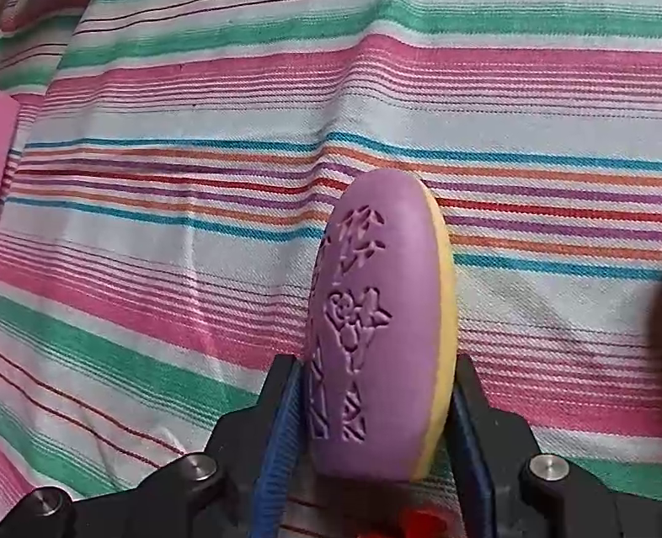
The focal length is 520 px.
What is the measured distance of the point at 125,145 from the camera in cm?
20.0

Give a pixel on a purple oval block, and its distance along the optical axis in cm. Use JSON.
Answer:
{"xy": [375, 300], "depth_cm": 10.5}

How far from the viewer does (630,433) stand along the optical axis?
102 mm

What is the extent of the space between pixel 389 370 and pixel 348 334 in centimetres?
1.2

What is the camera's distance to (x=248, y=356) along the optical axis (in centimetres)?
14.7

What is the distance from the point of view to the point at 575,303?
0.12 m

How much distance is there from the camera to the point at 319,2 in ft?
0.60

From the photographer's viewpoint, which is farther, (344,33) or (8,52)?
(8,52)

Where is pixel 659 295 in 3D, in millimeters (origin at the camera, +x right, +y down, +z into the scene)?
(80, 8, 108)

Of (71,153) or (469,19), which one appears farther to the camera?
(71,153)

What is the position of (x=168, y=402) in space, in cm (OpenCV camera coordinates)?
(-5.1, 4.2, 15.4)

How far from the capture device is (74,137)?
0.22 metres

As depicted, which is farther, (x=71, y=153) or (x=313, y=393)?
(x=71, y=153)

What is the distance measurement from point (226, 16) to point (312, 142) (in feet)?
0.29

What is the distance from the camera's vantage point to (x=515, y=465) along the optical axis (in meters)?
0.08

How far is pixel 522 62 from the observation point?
0.14 meters

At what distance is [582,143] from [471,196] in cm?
3.5

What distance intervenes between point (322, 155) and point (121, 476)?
124mm
